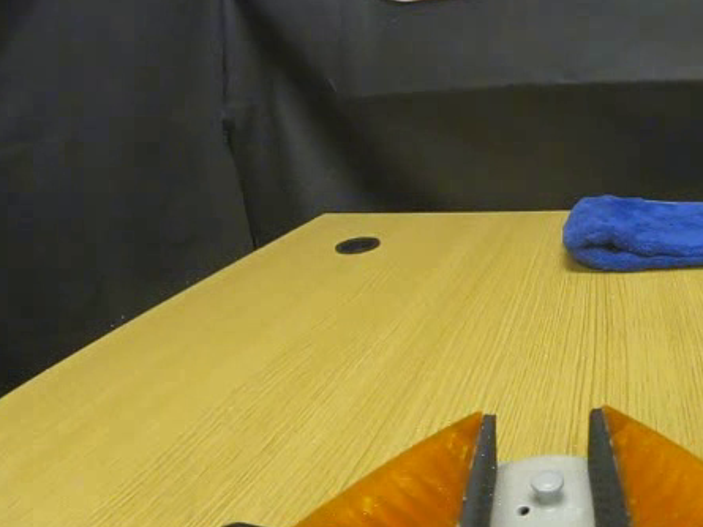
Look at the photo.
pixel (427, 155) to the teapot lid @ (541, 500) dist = 25.1 inches
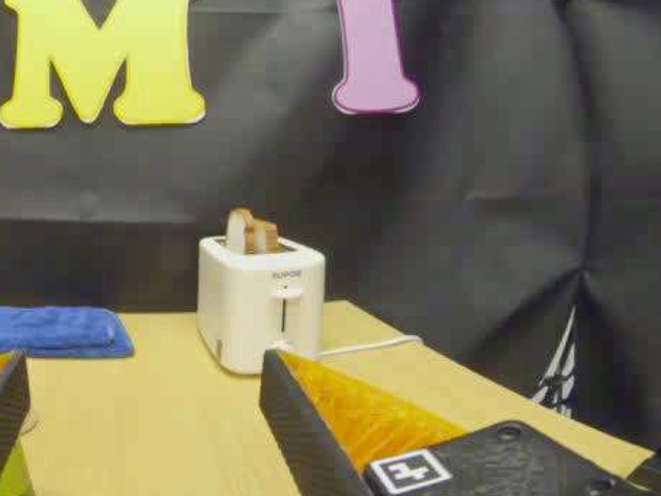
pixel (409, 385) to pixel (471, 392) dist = 3.0 inches
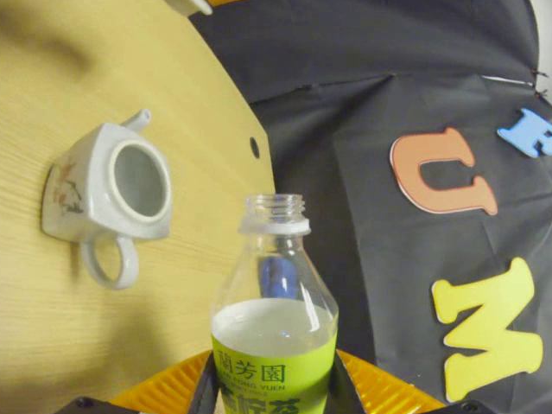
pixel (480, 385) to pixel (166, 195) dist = 30.7 inches
